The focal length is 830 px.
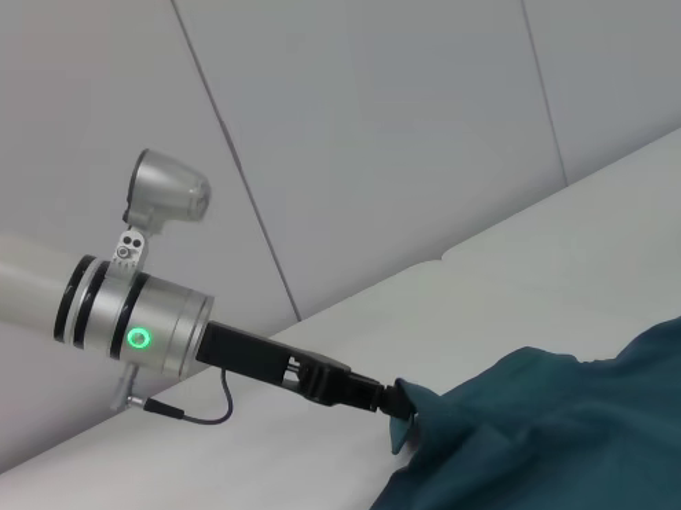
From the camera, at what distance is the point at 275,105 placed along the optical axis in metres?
0.90

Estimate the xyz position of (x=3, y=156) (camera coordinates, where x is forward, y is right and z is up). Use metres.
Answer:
(0.808, -0.315, 0.092)

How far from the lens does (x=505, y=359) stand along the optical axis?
0.67m

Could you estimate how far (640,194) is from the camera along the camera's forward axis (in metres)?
0.93

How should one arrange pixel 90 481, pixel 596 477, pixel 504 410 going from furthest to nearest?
pixel 90 481
pixel 504 410
pixel 596 477

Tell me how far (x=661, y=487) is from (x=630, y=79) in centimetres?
72.9

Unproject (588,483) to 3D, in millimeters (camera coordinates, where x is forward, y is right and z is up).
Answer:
(495, 149, -138)

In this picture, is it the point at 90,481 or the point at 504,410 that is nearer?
the point at 504,410

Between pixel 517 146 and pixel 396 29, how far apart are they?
0.711 ft

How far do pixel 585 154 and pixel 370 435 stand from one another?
0.58 m

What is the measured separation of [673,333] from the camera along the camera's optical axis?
0.62 m

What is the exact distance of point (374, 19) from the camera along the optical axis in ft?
3.02

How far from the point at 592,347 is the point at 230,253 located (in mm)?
417

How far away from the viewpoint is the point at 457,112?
3.231ft

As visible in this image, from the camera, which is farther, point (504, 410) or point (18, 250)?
point (504, 410)

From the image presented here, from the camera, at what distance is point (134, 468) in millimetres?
749

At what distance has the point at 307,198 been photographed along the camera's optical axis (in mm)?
934

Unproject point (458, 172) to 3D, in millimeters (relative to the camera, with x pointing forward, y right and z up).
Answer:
(1002, 143, 100)

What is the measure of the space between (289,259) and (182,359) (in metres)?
0.42

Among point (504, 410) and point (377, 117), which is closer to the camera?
point (504, 410)

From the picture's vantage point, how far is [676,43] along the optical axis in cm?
108.9

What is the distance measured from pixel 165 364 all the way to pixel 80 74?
40.4 cm

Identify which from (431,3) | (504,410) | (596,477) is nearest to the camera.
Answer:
(596,477)
